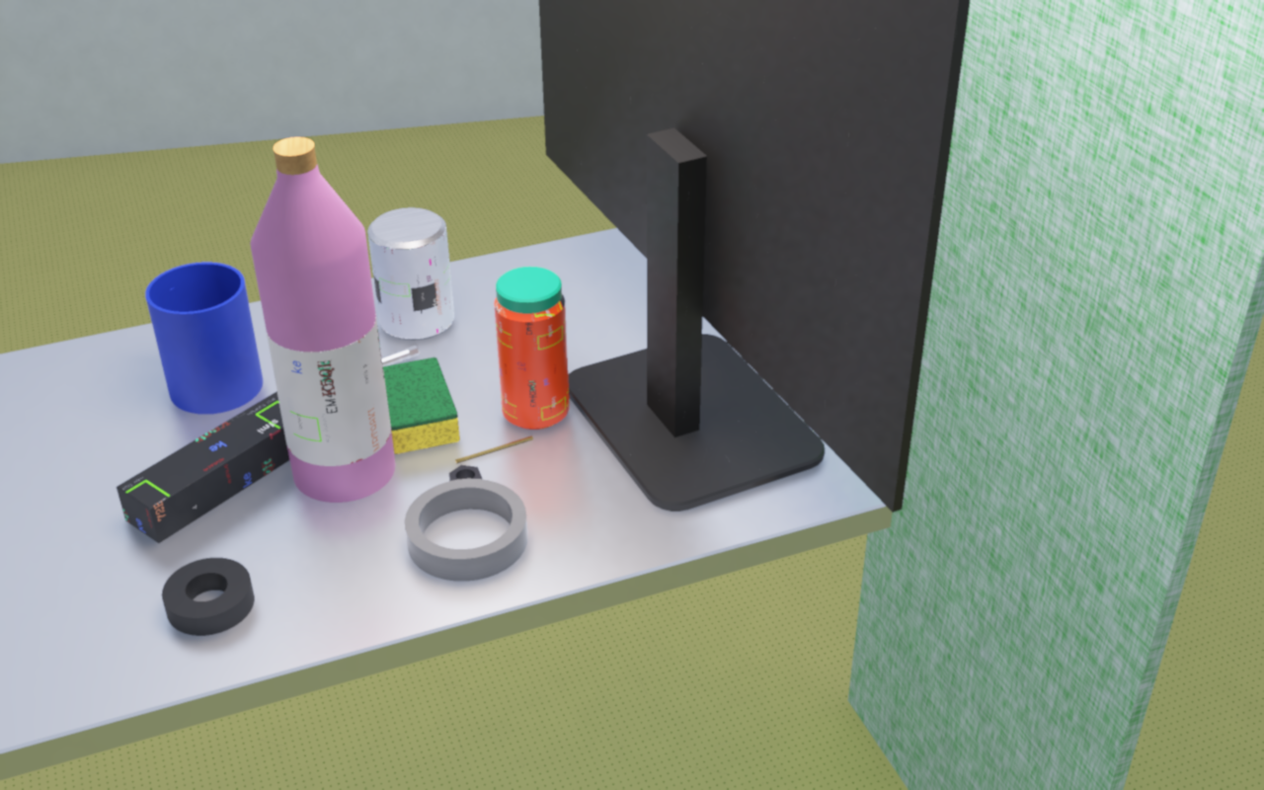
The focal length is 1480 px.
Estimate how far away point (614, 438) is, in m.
1.304
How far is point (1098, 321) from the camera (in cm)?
146.7
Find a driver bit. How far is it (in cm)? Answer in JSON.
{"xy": [494, 449], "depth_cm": 130.4}
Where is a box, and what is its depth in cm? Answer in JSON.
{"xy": [205, 471], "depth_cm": 122.6}
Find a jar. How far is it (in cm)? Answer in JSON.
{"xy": [531, 347], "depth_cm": 127.1}
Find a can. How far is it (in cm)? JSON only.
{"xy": [412, 273], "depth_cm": 139.8}
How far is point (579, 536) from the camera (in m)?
1.216
